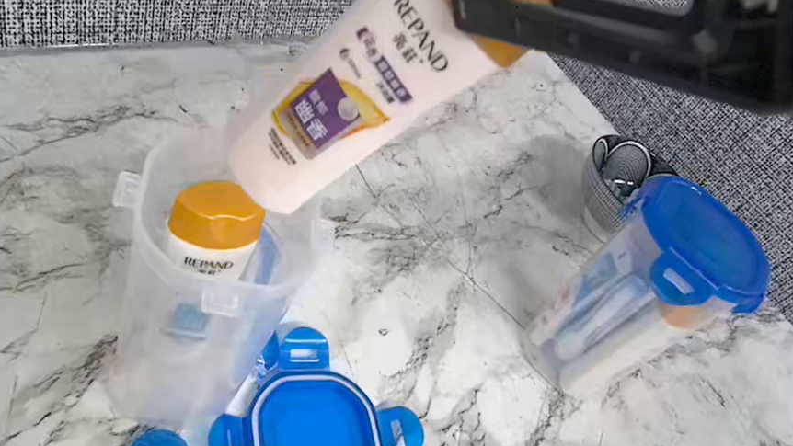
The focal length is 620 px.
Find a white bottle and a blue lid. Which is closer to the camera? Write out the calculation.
White bottle: at (214, 218), depth ≈ 23.5 cm
Blue lid: at (711, 260), depth ≈ 35.1 cm
Comparison: 23.5 < 35.1
Answer: white bottle
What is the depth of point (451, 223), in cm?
50.8
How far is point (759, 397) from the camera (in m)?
0.528
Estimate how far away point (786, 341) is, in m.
0.594
